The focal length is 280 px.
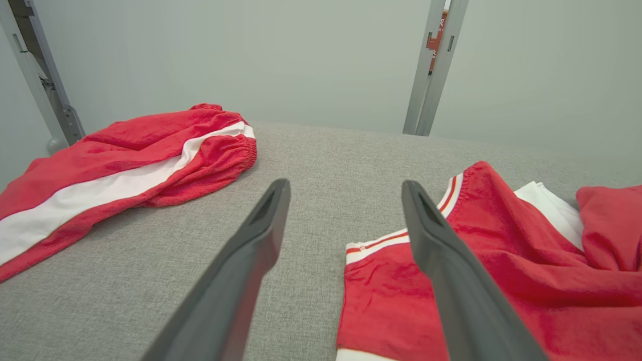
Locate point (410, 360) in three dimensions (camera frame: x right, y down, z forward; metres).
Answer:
(0.055, 0.110, 0.167)

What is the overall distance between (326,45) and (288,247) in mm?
573

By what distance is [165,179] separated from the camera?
0.916ft

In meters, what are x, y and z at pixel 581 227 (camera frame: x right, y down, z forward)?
(0.260, 0.047, 0.259)

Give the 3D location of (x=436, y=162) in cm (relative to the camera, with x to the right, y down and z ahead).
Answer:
(15.7, -2.5, 36.9)

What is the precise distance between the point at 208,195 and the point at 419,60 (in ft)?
1.964

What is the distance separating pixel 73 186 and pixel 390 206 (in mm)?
292

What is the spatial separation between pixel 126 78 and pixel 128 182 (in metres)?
0.653

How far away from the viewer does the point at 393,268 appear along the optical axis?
208mm

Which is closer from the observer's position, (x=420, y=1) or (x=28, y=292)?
(x=28, y=292)

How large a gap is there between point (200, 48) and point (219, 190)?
55.9 cm

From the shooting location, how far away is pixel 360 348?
17.2 cm

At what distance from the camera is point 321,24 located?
637 millimetres

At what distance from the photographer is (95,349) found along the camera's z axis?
173mm

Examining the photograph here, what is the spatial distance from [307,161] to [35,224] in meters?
0.256

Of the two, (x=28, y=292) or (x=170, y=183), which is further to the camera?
(x=170, y=183)

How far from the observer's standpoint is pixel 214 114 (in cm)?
34.8

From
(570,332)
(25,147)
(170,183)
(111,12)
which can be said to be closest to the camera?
(570,332)

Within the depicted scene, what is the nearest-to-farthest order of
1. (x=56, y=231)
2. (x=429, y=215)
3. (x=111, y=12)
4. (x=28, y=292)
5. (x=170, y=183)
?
1. (x=429, y=215)
2. (x=28, y=292)
3. (x=56, y=231)
4. (x=170, y=183)
5. (x=111, y=12)

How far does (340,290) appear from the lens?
0.685 feet

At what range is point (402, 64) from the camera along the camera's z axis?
666mm

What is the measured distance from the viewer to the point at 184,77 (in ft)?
2.424

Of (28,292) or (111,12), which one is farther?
(111,12)
